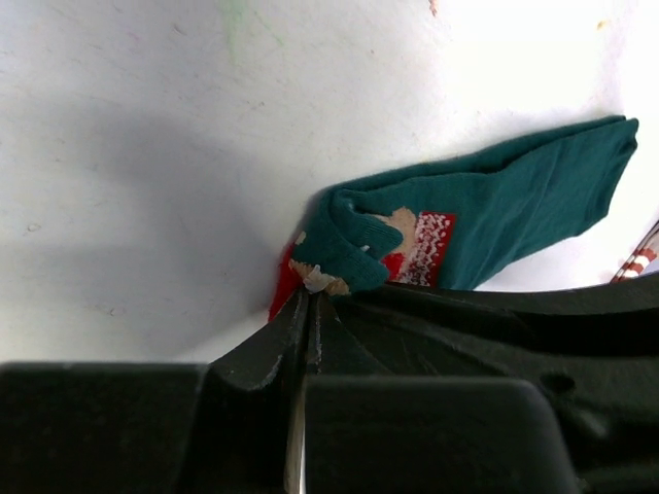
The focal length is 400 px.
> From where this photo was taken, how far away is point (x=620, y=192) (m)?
0.316m
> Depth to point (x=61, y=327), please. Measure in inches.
4.4in
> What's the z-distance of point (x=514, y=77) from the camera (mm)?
163mm
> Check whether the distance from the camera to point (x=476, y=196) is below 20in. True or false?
True
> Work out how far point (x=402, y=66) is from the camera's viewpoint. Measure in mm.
128mm
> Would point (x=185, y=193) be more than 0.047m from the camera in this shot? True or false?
True
